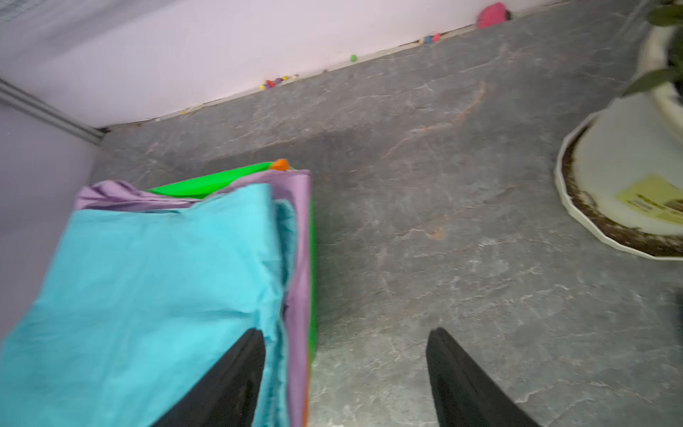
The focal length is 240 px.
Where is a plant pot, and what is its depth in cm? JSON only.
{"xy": [620, 159], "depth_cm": 20.9}
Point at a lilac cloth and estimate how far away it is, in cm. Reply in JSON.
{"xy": [107, 199], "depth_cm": 33.2}
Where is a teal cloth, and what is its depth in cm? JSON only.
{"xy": [160, 283], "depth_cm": 25.7}
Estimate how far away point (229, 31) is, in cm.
39.3
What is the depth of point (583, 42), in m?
0.325
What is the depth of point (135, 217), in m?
0.301
